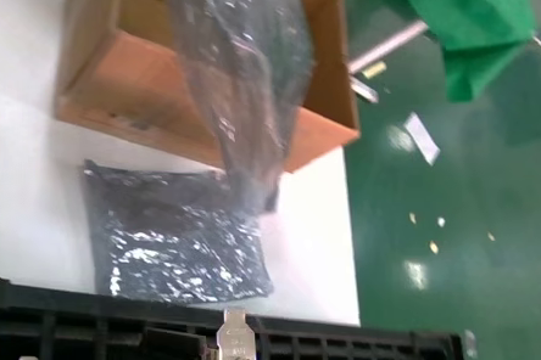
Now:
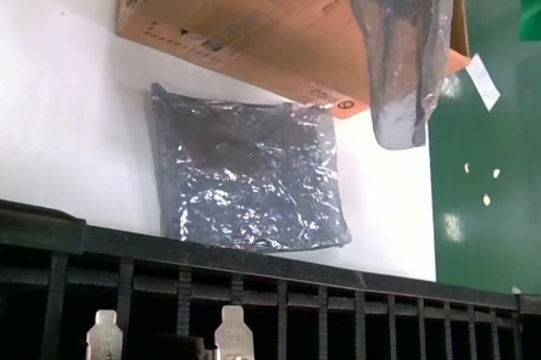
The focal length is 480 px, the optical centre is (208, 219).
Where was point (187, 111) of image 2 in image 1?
[118, 181]
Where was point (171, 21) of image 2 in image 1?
[100, 108]
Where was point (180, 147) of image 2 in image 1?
[111, 214]
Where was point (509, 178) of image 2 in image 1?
[455, 226]
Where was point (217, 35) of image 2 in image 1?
[142, 118]
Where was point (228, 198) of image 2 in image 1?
[156, 257]
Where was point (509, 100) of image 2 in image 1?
[451, 153]
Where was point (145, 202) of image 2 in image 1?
[81, 263]
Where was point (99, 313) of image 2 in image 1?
[21, 358]
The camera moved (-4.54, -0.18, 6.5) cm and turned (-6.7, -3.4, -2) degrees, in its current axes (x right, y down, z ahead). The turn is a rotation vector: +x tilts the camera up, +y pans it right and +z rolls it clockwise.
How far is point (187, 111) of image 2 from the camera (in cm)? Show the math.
Same point in image 1: (118, 181)
Lens distortion: small
With the camera's turn undone = (118, 181) rotated by (6.7, 3.4, 2) degrees = (148, 122)
Parallax in x = 148 - 187 = -39 px
Pixels from centre = 148 - 208 = -60 px
Depth = (focal length · move right - pixels from centre · move ahead) / parallax = (480 · (-4.54) - (-60) · 6.5) / (-39) = (-2179.2 - (-390)) / (-39) = -1789.2 / (-39) = 45.9 cm
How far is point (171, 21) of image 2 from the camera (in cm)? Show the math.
Same point in image 1: (100, 108)
Lens distortion: small
With the camera's turn undone = (100, 108) rotated by (6.7, 3.4, 2) degrees = (131, 45)
Parallax in x = 131 - 171 = -40 px
Pixels from centre = 131 - 208 = -77 px
Depth = (focal length · move right - pixels from centre · move ahead) / parallax = (480 · (-4.54) - (-77) · 6.5) / (-40) = (-2179.2 - (-500.5)) / (-40) = -1678.7 / (-40) = 42.0 cm
